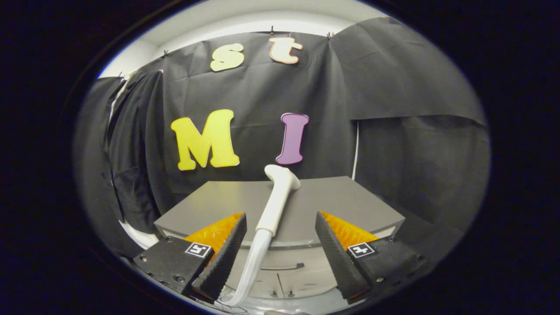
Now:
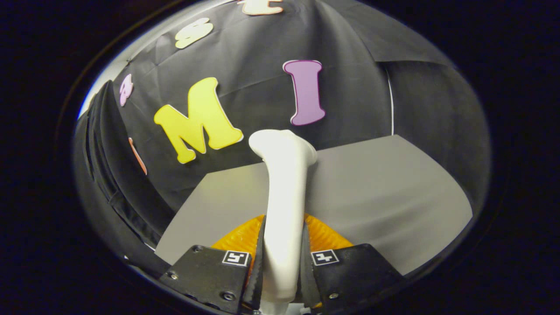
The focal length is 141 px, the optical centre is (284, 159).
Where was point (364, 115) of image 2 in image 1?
[332, 162]
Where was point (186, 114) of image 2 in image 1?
[200, 132]
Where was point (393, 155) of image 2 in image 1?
[336, 184]
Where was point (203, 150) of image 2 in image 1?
[203, 164]
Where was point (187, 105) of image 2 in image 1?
[204, 125]
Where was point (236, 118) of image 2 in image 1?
[238, 147]
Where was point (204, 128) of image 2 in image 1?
[211, 148]
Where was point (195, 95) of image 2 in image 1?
[213, 119]
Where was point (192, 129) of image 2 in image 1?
[201, 145]
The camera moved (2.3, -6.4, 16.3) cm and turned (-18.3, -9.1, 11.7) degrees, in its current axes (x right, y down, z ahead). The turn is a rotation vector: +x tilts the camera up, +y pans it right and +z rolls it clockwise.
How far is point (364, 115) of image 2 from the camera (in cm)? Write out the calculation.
Match in image 1: (332, 162)
Lens distortion: too large to triangulate
Estimated depth ~ 44.9 cm
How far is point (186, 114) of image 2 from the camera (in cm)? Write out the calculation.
Match in image 1: (200, 132)
Lens distortion: too large to triangulate
Estimated depth ~ 42.2 cm
